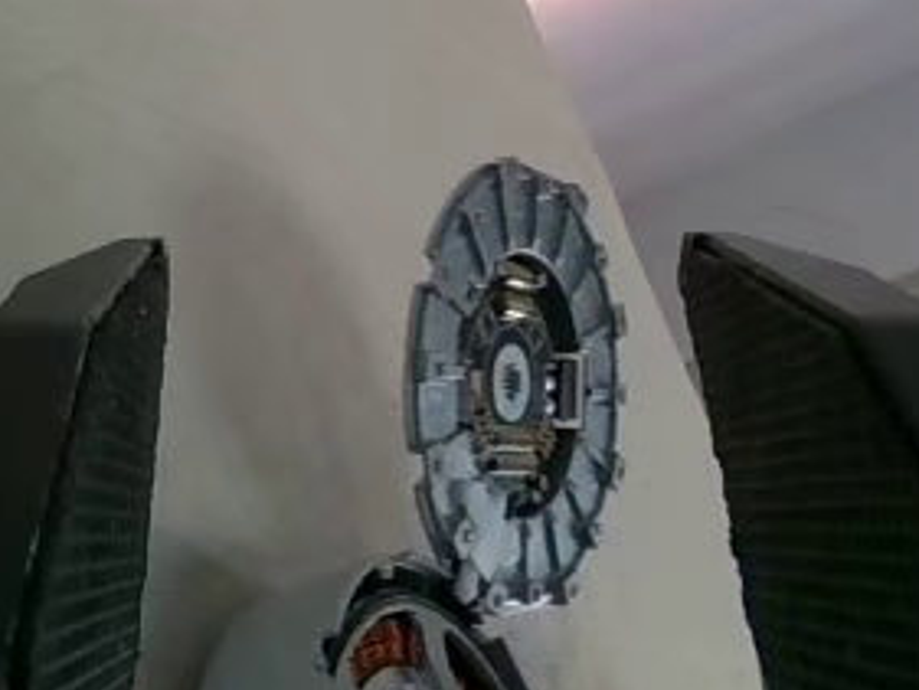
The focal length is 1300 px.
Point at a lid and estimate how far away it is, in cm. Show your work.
Location: (515, 318)
Endpoints: (515, 161), (515, 606)
Apparent size = 606 - 161 = 445 px
True size ~ 9.2 cm
Distance from the camera = focal length * true size / apparent size = 1300 * 9.2 / 445 = 26.9 cm
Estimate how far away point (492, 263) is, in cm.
26.9
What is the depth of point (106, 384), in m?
0.082
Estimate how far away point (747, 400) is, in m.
0.093
